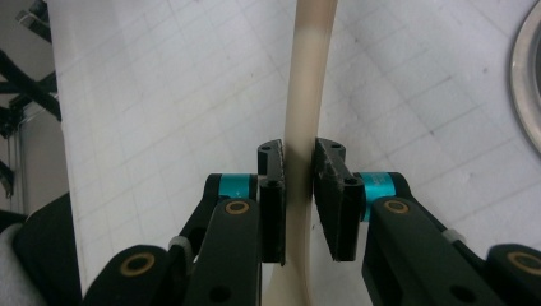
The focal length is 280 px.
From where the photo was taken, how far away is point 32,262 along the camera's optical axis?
0.29 m

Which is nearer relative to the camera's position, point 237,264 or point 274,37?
point 237,264

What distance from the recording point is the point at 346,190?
7.3 cm

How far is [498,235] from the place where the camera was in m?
0.11

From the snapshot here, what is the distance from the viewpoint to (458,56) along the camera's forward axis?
0.14 meters

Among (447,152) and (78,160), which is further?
(78,160)

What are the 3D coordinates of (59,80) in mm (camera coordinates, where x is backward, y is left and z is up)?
(-242, 186, 63)

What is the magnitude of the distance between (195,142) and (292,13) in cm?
10.4

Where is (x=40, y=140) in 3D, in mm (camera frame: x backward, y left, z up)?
(-1261, 1058, 52)

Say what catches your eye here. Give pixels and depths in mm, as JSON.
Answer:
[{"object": "handle", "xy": [304, 128], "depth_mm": 98}]

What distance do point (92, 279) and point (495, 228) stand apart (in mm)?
215

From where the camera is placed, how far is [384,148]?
13.6 cm

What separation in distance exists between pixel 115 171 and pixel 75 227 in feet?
0.15

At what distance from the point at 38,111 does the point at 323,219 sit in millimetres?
1697

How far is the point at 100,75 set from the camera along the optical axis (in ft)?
0.74

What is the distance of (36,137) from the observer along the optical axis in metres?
1.28

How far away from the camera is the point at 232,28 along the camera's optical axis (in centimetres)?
19.2

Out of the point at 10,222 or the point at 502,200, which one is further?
the point at 10,222
